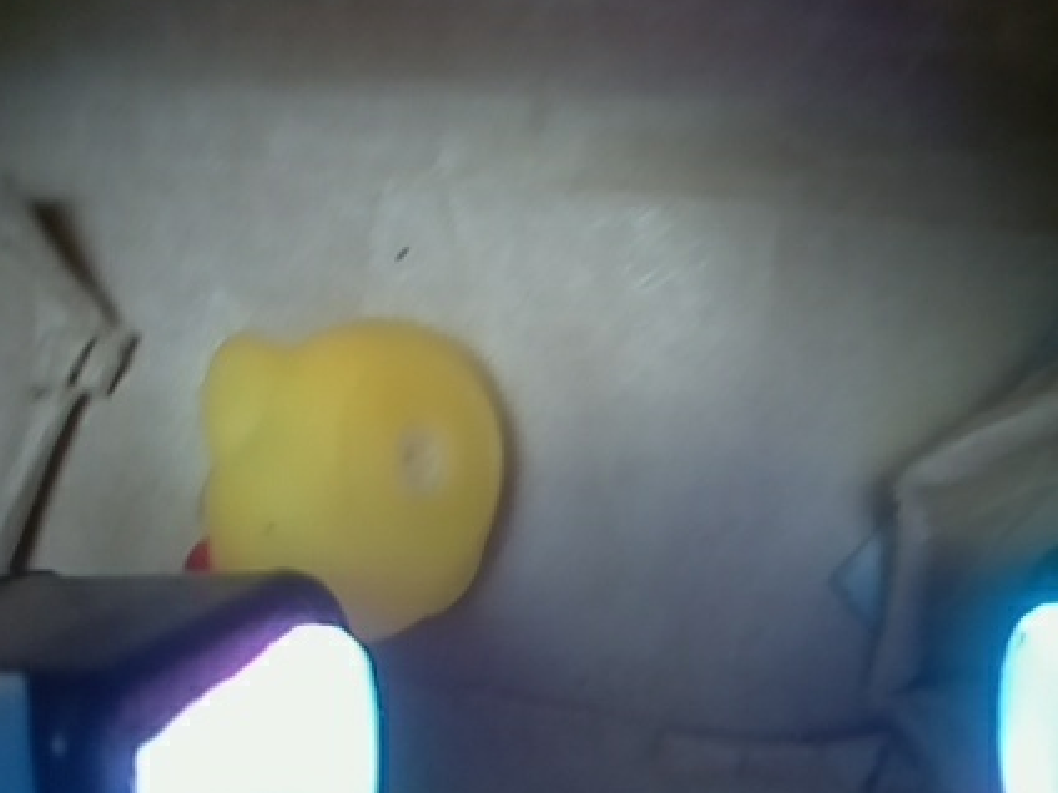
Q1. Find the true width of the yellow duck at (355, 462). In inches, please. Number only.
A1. 1.1

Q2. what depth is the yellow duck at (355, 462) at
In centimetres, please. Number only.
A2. 7.7

